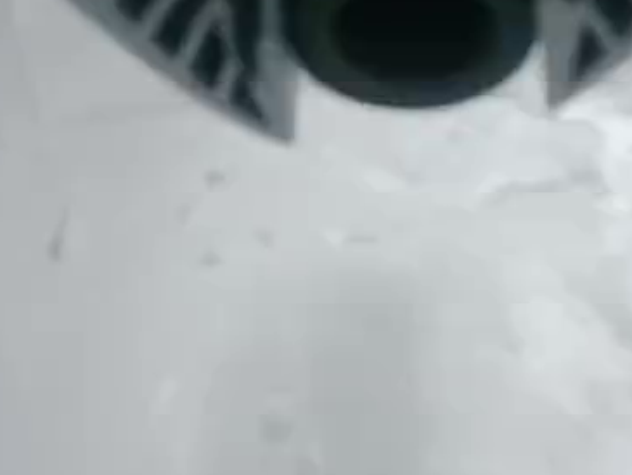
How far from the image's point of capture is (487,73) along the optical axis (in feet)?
0.311

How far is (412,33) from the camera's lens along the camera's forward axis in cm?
9.6

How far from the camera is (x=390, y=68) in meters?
0.097

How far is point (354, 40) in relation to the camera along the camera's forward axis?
0.096m

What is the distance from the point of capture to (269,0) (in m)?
0.093

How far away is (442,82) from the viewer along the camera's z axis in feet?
0.314

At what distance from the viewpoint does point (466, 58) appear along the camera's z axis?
0.094m

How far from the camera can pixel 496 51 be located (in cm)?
9.2

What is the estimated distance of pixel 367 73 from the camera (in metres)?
0.096
